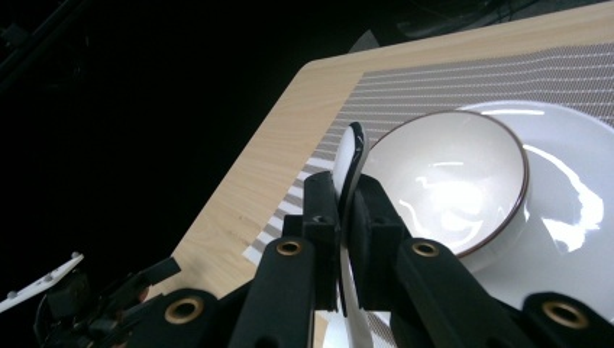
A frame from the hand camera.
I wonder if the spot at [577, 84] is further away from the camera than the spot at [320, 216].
yes
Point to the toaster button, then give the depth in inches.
No toaster button in view, so I can't say.
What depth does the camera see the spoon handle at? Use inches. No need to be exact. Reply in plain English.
Estimated at 4 inches.
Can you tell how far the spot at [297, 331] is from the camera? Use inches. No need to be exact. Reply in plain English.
The spot at [297, 331] sits about 2 inches away.
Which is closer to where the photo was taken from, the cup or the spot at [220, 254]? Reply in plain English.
The cup, I think.
